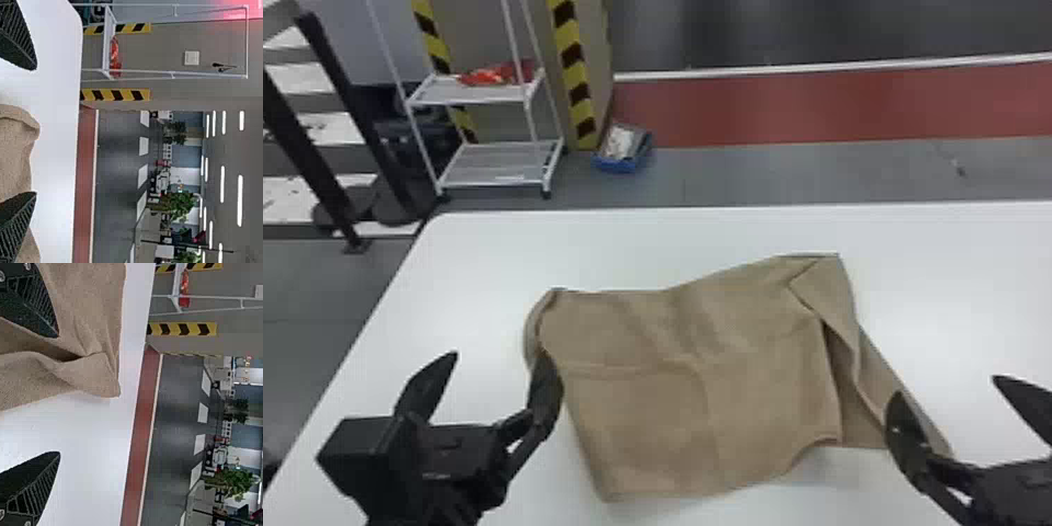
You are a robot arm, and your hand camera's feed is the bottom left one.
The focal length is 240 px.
Query: Depth to the towel at pixel <81, 329>, please.
Result: 0.40 meters.
Query: camera to the spot at pixel <178, 468> distance pls
Result: 4.89 meters.
Query: Which of the two, the spot at pixel <136, 495> or the spot at pixel <227, 318>, is further from the camera?
Result: The spot at pixel <136, 495>.
Query: Estimate the distance from the camera to the spot at pixel <200, 472>.
Result: 7.90 meters.
